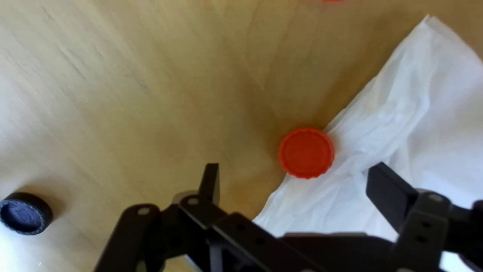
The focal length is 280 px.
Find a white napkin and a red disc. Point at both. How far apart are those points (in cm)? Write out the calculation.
White napkin: at (445, 125), depth ≈ 15.9 cm
Red disc: at (306, 152), depth ≈ 16.2 cm
Difference in the image plane ≈ 8.0 cm
Depth difference = 16.2 − 15.9 = 0.3 cm
Distance = √(difference in the image plane² + depth difference²) = √(8.0² + 0.3²) = 8.0 cm
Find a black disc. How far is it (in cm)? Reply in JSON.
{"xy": [25, 214], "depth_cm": 18.4}
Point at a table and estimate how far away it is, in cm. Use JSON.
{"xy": [151, 95], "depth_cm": 15.3}
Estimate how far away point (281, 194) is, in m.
0.183
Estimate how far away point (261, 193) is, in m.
0.185
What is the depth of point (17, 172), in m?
0.175
